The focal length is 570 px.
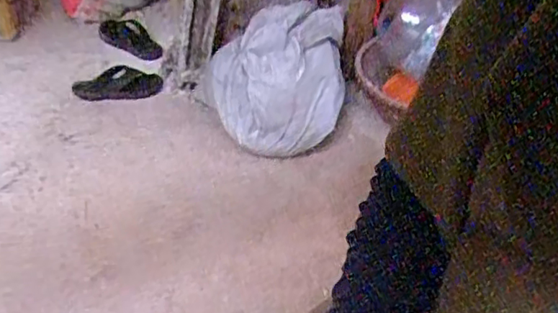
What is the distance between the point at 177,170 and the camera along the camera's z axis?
4.944 ft

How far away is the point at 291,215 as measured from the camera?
1427 mm

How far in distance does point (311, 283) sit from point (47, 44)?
1.260 meters

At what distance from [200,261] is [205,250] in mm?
32

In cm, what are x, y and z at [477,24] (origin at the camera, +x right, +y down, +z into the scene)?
(12.2, -8.1, 34.9)

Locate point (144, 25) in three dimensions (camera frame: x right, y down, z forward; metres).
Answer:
(-0.501, -0.488, 2.139)

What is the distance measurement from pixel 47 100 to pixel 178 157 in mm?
491

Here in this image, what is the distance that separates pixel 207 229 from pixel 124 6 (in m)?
1.033

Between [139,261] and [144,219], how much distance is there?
11.6 cm

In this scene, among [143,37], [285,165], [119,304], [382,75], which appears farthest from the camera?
[143,37]

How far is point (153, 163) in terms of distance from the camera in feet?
4.999

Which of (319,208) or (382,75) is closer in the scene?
(319,208)

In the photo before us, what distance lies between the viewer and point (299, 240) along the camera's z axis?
1365mm

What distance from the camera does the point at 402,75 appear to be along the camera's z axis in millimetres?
1594

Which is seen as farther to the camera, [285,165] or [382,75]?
[382,75]

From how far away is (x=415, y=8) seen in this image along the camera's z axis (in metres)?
1.527

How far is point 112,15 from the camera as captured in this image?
207.2cm

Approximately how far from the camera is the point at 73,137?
161.4cm

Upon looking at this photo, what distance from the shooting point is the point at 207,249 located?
4.373 feet

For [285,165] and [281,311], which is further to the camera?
[285,165]

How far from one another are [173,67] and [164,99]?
11.8 cm

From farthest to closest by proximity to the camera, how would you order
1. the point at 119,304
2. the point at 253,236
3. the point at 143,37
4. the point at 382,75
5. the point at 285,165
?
1. the point at 143,37
2. the point at 382,75
3. the point at 285,165
4. the point at 253,236
5. the point at 119,304

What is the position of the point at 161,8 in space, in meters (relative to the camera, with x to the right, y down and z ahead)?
(-0.446, -0.562, 2.186)
